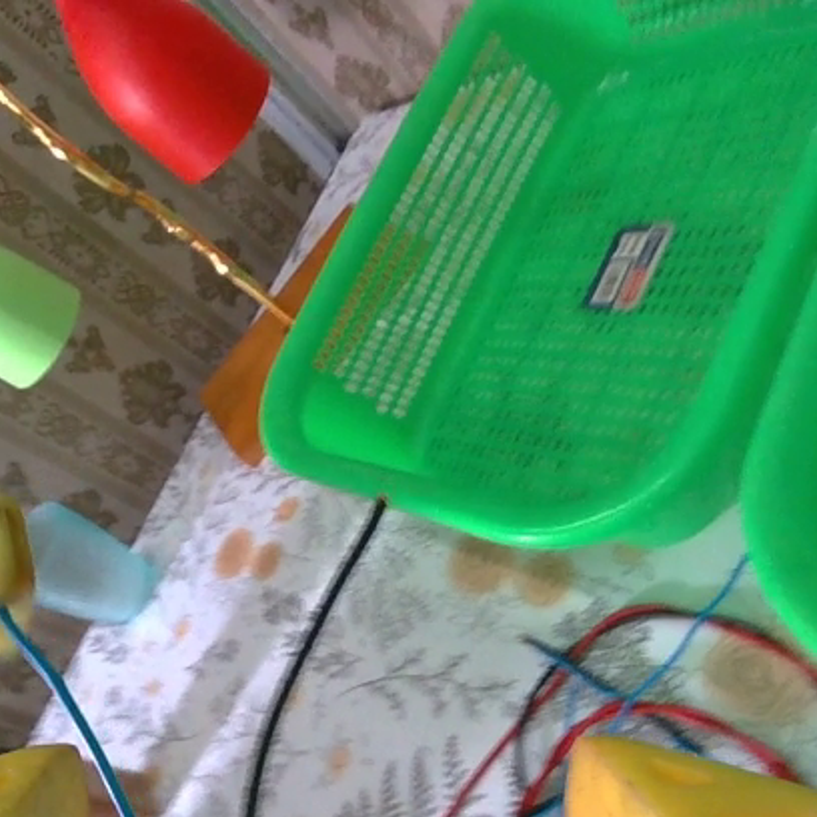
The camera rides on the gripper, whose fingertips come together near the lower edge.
Input: In the wrist image, what vertical offset does the small label at column 635, row 255 have from the end effector's pointing axis in millimetres?
Output: up 3
Input: Which way to the small label at column 635, row 255 from the tool tip, left or right?
Output: right
Input: Along the gripper's forward direction, how far do the fingertips have left to the small label at column 635, row 255 in millimetres?
Output: 365
Input: In the photo, does the green basket at column 461, row 379 appear to the left of the hand? Answer yes or no.
Output: No
Input: Still short of the green basket at column 461, row 379 after the jaws advance 890 millimetres straight ahead? Answer yes or no.
Output: No
